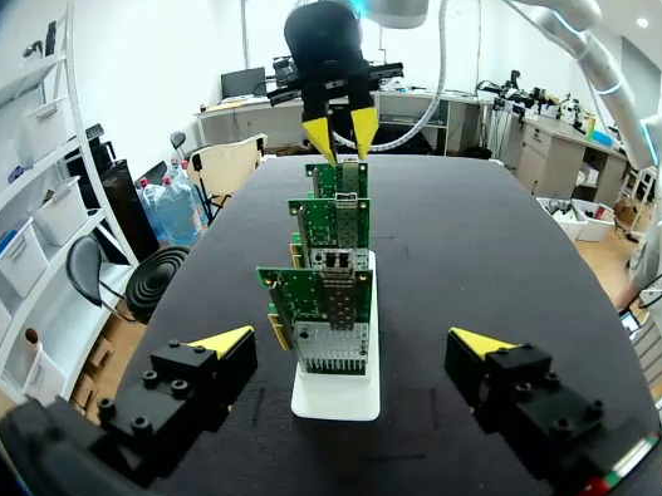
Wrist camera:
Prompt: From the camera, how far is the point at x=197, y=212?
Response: about 1.694 metres

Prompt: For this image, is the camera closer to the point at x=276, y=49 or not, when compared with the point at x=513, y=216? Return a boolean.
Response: false

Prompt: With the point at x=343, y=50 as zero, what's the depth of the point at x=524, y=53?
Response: about 1.485 metres

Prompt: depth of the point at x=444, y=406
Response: about 0.198 metres

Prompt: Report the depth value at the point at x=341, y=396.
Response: about 0.214 metres

